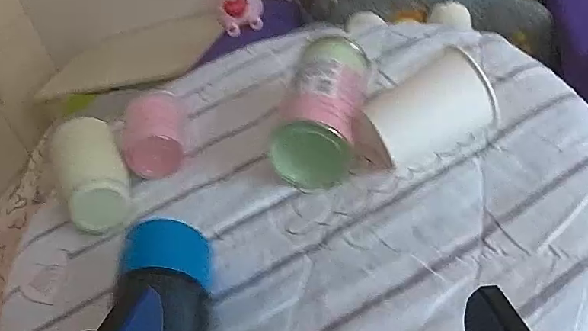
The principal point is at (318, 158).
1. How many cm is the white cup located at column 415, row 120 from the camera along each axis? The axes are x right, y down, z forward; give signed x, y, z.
(7.4, -3.5, 32.9)
